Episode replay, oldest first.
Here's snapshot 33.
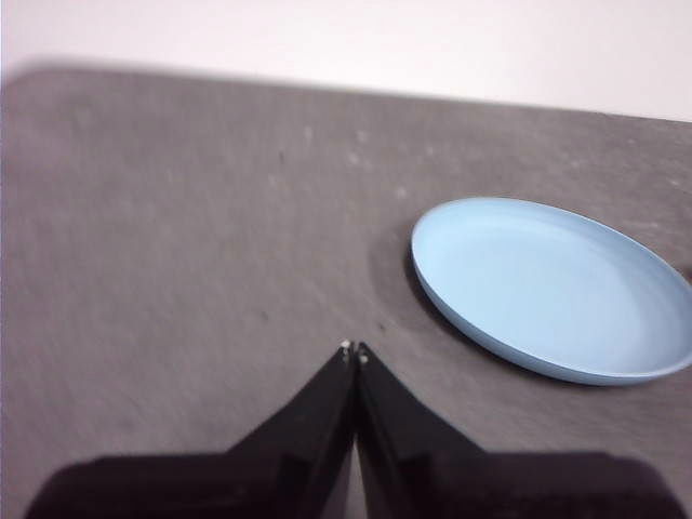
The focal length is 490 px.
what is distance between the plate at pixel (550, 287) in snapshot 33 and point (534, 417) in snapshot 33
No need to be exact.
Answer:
It's about 13cm.
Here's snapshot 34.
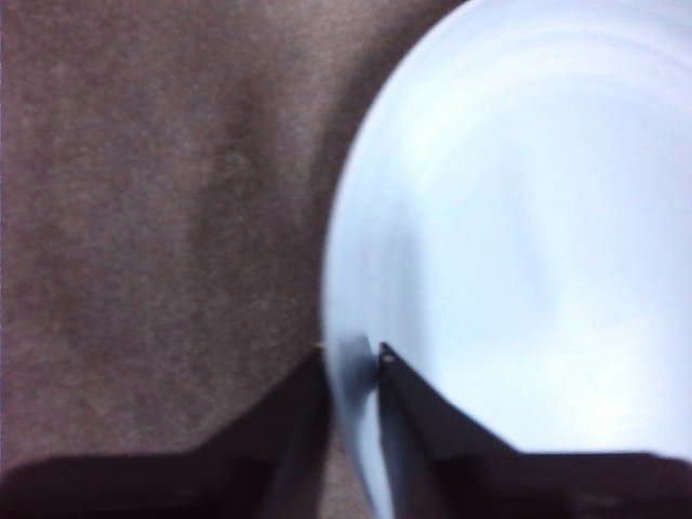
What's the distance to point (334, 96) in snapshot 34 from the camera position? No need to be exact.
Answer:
Depth: 15cm.
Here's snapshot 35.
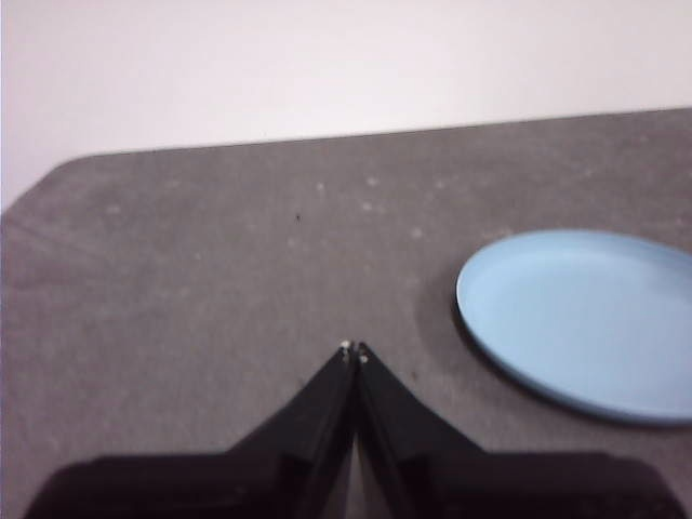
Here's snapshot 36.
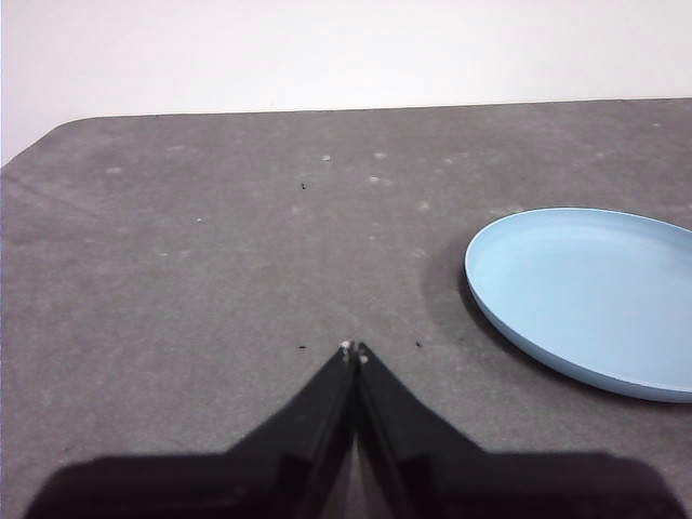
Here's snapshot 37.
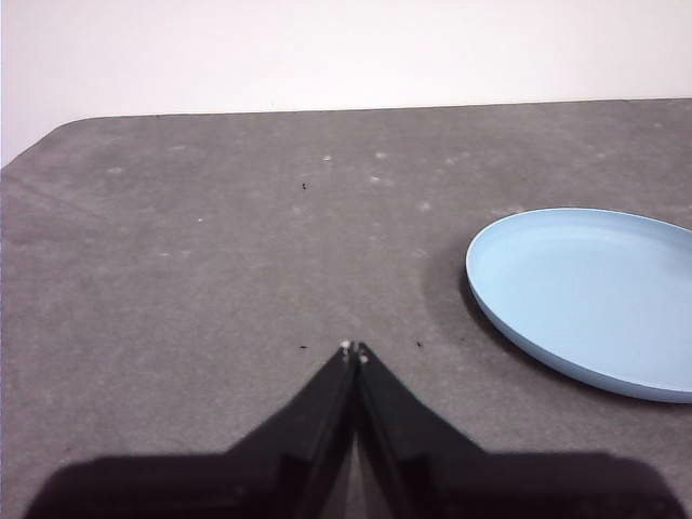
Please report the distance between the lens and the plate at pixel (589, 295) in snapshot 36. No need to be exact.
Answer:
It's 34cm away.
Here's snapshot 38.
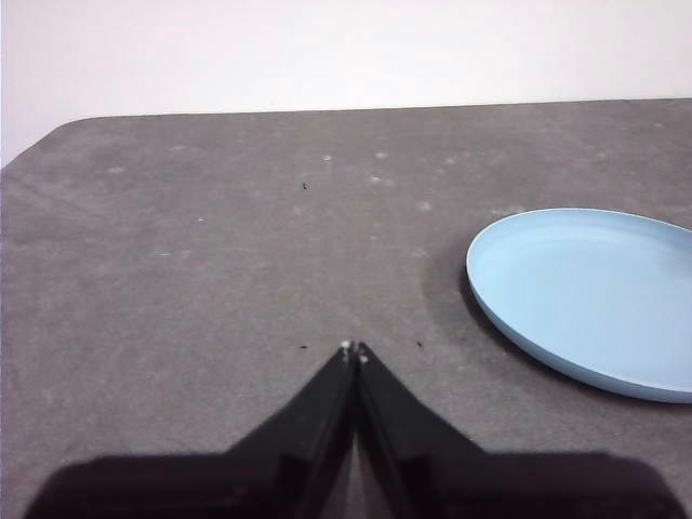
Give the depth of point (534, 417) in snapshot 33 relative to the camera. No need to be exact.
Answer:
The depth is 27cm.
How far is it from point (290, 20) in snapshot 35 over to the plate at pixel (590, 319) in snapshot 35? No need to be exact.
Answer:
I'd say 56cm.
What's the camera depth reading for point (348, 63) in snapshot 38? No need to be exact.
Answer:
72cm.
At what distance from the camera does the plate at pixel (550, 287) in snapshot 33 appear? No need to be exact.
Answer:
It's about 37cm away.
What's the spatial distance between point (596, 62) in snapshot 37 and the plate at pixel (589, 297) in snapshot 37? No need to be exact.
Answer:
Approximately 56cm.
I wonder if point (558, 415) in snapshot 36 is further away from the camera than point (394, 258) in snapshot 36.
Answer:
No
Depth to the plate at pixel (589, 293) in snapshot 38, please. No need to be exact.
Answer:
Approximately 34cm.
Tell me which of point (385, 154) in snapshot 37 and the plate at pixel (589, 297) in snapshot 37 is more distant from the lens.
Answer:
It would be point (385, 154) in snapshot 37.
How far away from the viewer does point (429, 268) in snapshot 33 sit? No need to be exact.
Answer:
Looks like 35cm.
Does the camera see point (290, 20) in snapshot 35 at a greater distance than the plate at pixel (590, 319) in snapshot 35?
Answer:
Yes
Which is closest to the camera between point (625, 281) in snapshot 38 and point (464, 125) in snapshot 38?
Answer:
I'd say point (625, 281) in snapshot 38.
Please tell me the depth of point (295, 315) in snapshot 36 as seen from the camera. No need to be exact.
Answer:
Maybe 33cm.
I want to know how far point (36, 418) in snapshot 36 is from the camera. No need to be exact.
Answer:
Somewhere near 26cm.
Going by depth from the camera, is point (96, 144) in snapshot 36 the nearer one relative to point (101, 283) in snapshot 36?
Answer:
No
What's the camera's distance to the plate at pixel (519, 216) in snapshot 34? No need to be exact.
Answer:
The plate at pixel (519, 216) in snapshot 34 sits about 15cm away.
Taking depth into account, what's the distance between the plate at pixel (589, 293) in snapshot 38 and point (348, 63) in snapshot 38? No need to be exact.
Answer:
Approximately 52cm.
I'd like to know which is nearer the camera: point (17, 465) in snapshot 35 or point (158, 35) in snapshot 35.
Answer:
That's point (17, 465) in snapshot 35.
